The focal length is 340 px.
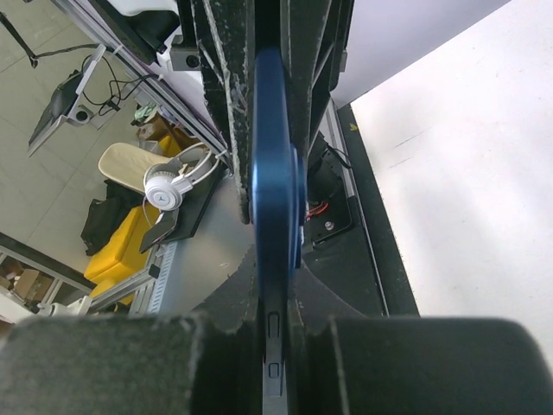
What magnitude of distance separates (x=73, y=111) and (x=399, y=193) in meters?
0.651

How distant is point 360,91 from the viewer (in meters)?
0.773

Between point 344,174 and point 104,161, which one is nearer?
point 344,174

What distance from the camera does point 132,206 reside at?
3028 mm

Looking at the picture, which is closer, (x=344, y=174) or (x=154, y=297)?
(x=344, y=174)

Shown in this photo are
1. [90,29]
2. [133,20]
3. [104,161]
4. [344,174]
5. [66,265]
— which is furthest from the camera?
[66,265]

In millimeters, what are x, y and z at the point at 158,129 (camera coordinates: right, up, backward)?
(-1249, 870, -3526)

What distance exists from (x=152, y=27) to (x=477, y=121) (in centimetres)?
45.2

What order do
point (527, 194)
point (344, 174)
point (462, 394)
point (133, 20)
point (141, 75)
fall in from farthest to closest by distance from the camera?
point (141, 75)
point (344, 174)
point (133, 20)
point (527, 194)
point (462, 394)

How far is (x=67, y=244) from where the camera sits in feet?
9.287

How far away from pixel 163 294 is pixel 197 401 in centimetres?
74.8

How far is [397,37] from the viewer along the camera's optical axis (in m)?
0.689

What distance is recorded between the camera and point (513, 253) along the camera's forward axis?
338 mm

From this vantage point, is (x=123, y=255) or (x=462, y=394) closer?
(x=462, y=394)

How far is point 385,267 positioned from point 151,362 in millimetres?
422

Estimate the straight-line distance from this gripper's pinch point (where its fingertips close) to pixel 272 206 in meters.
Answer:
0.081

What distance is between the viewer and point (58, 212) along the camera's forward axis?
9.192ft

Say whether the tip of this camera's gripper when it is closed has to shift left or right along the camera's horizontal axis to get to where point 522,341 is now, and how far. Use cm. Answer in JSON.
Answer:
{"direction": "right", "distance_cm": 2.5}

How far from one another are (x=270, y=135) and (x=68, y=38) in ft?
12.654

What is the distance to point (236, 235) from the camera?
2.237ft

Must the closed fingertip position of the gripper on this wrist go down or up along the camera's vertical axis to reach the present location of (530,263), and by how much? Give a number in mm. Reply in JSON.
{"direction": "down", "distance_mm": 32}

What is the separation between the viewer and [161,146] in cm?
356.5

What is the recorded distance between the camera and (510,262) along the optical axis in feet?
1.099

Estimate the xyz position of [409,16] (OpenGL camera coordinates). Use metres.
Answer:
(0.263, 0.387, -0.662)

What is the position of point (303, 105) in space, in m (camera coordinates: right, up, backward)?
(0.007, 0.030, -0.093)

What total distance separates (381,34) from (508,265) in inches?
21.57

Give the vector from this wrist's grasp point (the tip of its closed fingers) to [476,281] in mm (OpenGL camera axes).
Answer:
(207, -54, -195)
